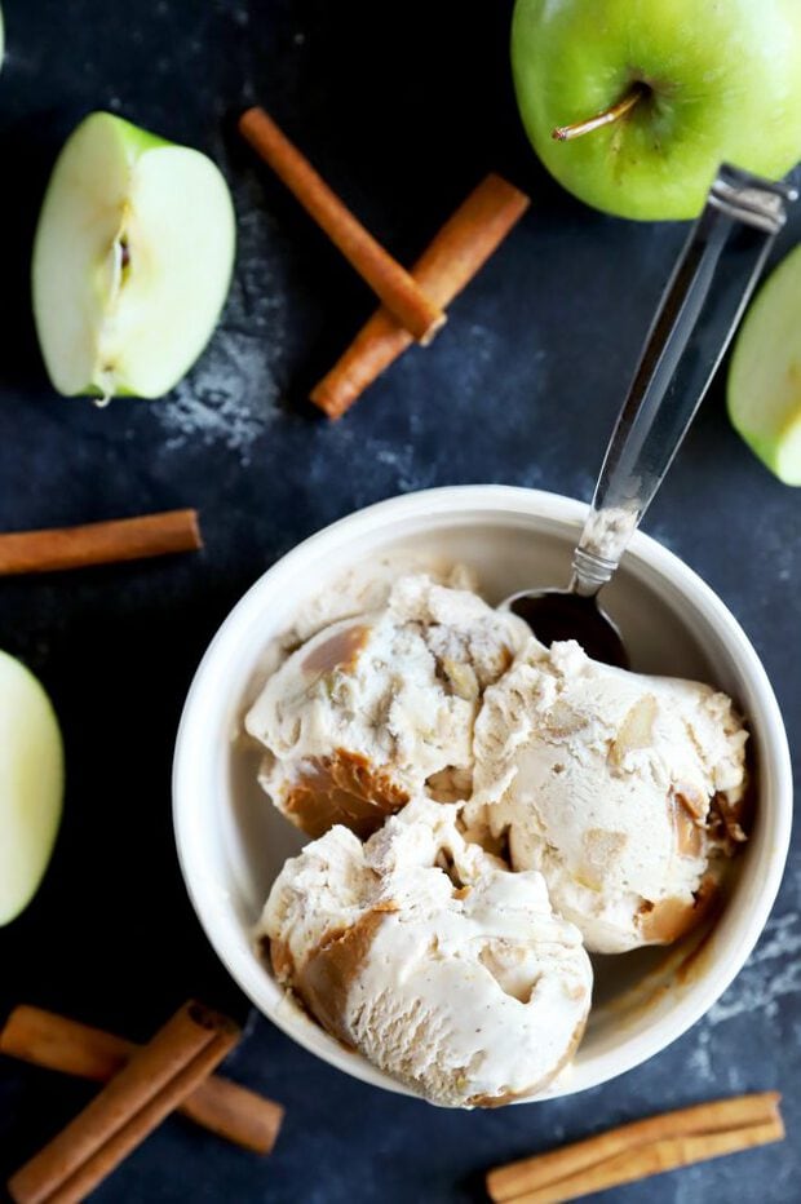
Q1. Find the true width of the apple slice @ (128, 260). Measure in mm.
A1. I'd estimate 49 mm.

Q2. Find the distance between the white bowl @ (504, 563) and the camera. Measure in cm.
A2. It's about 50.5 cm away.

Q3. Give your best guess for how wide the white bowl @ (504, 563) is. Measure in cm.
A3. Approximately 14.6 cm.

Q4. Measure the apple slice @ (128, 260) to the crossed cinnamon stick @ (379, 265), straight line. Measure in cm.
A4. Approximately 6.3 cm.

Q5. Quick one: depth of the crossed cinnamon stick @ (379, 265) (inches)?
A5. The depth is 20.2 in.

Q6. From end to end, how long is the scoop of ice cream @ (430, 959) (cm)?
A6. Somewhere around 7.6 cm.

